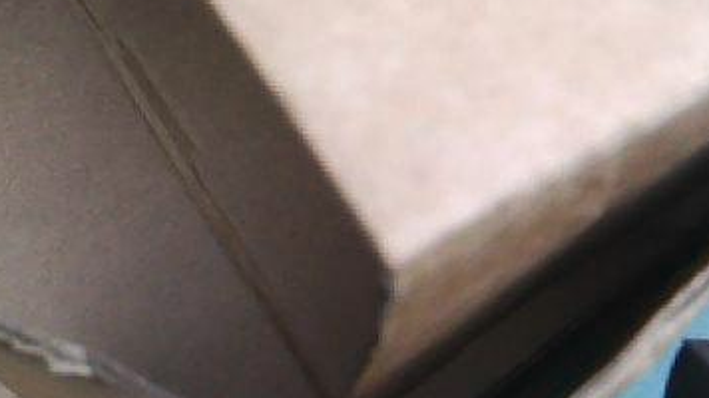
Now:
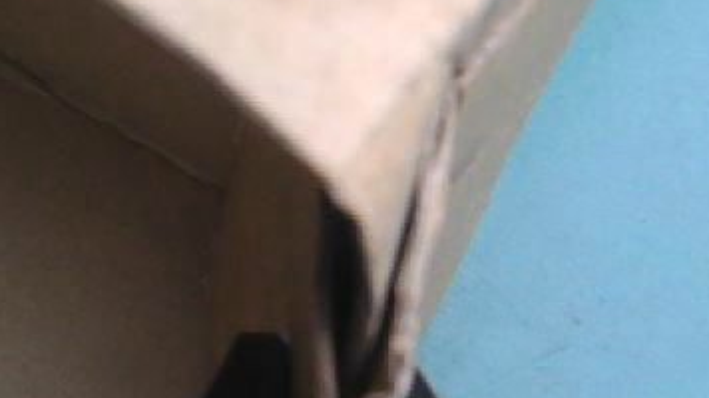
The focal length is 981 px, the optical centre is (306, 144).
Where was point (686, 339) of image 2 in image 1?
out of view
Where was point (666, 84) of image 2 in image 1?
out of view
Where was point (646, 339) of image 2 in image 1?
out of view
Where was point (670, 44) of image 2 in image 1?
out of view
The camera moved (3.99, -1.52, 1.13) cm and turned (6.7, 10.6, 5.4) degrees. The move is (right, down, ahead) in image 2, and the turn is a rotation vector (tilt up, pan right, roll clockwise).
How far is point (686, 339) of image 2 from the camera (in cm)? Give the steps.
Same point in image 1: out of view, so can't triangulate
Estimated depth ~ 27.7 cm
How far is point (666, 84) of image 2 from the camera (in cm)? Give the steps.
Same point in image 1: out of view, so can't triangulate
Estimated depth ~ 31.6 cm
